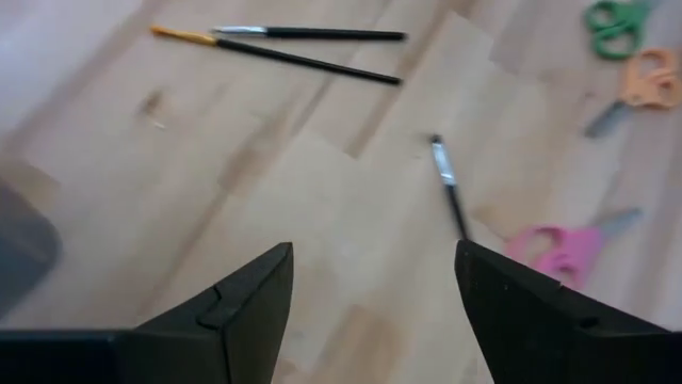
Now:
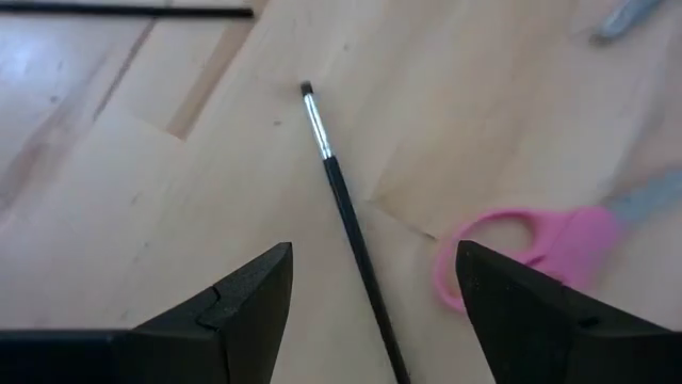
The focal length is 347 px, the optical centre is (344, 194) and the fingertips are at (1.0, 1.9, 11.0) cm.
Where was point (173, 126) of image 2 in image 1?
[348, 150]
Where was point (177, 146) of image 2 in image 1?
[351, 163]
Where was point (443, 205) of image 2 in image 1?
[511, 220]
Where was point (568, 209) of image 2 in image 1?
[576, 227]
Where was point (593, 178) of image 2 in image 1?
[588, 211]
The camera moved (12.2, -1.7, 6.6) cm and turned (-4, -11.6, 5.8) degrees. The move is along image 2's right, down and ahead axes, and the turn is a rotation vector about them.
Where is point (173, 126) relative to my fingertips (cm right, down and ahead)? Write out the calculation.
In image 1: (348, 150)
Lens distortion: small
Corrected for the turn = (348, 150) rotated by (4, 11.6, -5.8) degrees = (414, 120)
Disparity in x = 414 - 173 = 241 px
Pixels from centre = 414 - 344 = 70 px
Depth = (focal length · move right - pixels from centre · move ahead) / disparity = (347 · 12.2 - 70 · 6.6) / 241 = (4233.4 - 462) / 241 = 3771.4 / 241 = 15.6 cm
Right of the camera = (x - centre x) · depth / focal length = (173 - 344) · 15.6 / 347 = -7.7 cm
Down from the camera = (y - centre y) · depth / focal length = (126 - 194) · 15.6 / 347 = -3.1 cm
From the fingertips = (right, down, depth) - fingertips = (-7.7, -3.1, 15.6) - (1.0, 1.9, 11.0) = (-8.7, -5.0, 4.6) cm
Would closing now pinch that exact spot? no
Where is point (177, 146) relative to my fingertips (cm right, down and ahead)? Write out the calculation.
In image 1: (351, 163)
Lens distortion: small
Corrected for the turn = (351, 163) rotated by (4, 11.6, -5.8) degrees = (418, 133)
Disparity in x = 418 - 177 = 241 px
Pixels from centre = 418 - 344 = 74 px
Depth = (focal length · move right - pixels from centre · move ahead) / disparity = (347 · 12.2 - 74 · 6.6) / 241 = (4233.4 - 488.4) / 241 = 3745 / 241 = 15.5 cm
Right of the camera = (x - centre x) · depth / focal length = (177 - 344) · 15.5 / 347 = -7.5 cm
Down from the camera = (y - centre y) · depth / focal length = (146 - 194) · 15.5 / 347 = -2.1 cm
From the fingertips = (right, down, depth) - fingertips = (-7.5, -2.1, 15.5) - (1.0, 1.9, 11.0) = (-8.5, -4.0, 4.5) cm
Would closing now pinch that exact spot? no
